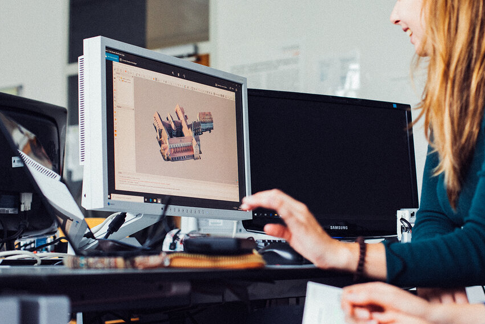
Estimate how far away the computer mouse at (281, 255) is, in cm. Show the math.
Edge pixels: (265, 262), (310, 262)
Physical size ~ 7.9 cm
Size in pixels = 310 - 265 = 45 px
Focal length ~ 570 px
Distance = focal length * physical size / size in pixels = 570 * 7.9 / 45 = 100.1 cm
